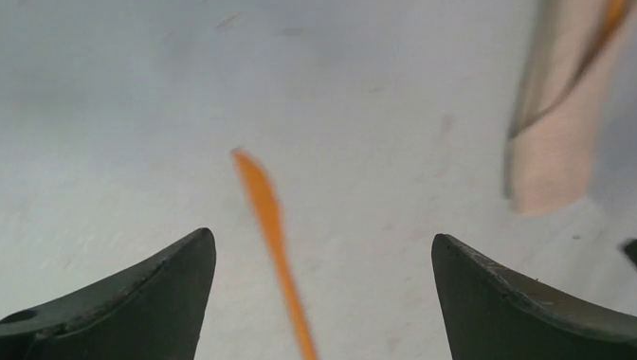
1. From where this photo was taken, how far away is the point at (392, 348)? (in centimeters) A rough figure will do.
approx. 31 centimeters
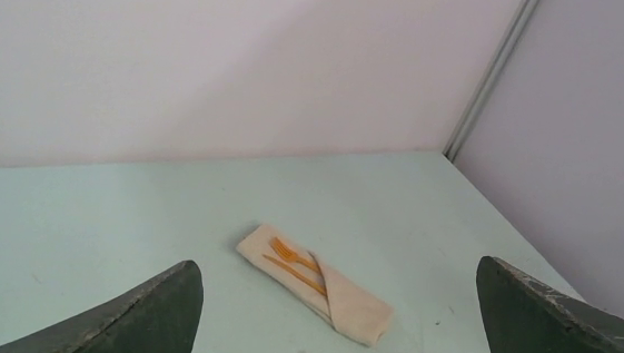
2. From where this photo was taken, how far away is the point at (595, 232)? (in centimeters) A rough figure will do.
approx. 91 centimeters
